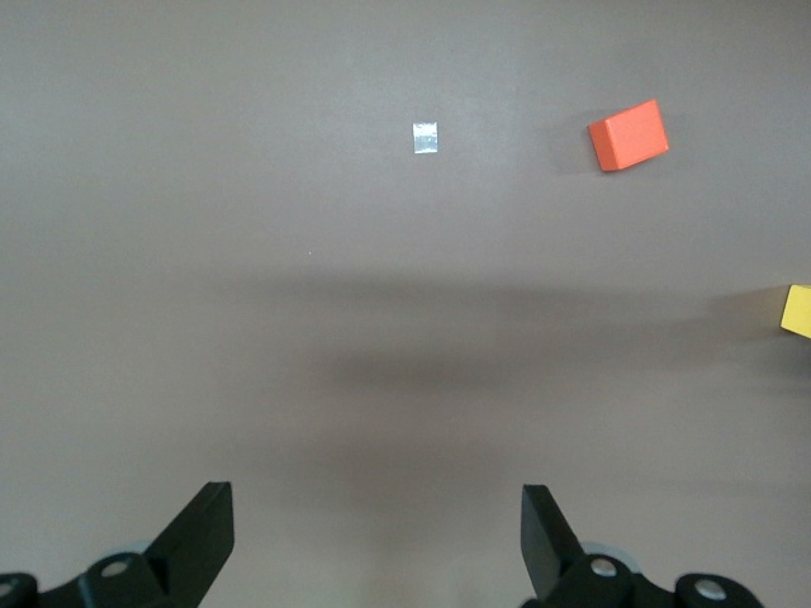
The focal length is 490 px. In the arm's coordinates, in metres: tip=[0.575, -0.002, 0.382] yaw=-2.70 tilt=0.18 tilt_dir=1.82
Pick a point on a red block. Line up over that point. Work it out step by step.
Red block: at (626, 138)
Where the gripper would land: (411, 273)
Offset right in the picture ≈ 0.213 m
Offset up in the picture ≈ 0.136 m
Picture right, in the arm's axes = (cos(yaw), sin(yaw)) = (cos(-2.70), sin(-2.70)) = (-0.904, -0.427)
Picture up, in the arm's axes = (-sin(yaw), cos(yaw)) = (0.427, -0.904)
Move = offset right × picture right + offset up × picture up = 0.213 × (-0.904, -0.427) + 0.136 × (0.427, -0.904) = (-0.134, -0.214) m
New position = tip + move = (0.575, -0.002) + (-0.134, -0.214) = (0.441, -0.216) m
Length of the move = √((-0.134)² + (-0.214)²) = 0.252 m
Lined up before moving (within 0.02 m)? 0.252 ≥ 0.02, so no
